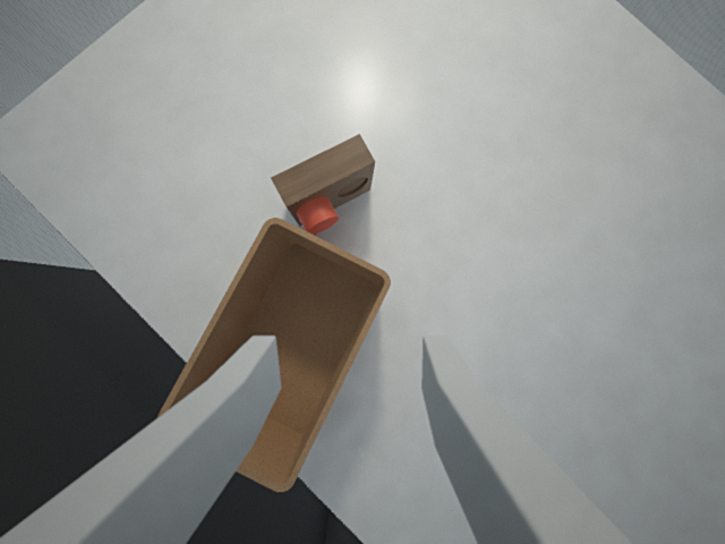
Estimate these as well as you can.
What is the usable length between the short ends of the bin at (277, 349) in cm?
~23 centimeters
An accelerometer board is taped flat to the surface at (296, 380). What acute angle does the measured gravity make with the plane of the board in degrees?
~90°
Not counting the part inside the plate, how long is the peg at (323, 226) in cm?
~3 centimeters
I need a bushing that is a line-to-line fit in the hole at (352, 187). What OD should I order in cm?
~5 centimeters
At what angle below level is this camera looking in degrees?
~84°
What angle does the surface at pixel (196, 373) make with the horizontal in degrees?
~90°
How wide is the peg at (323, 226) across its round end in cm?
~5 centimeters
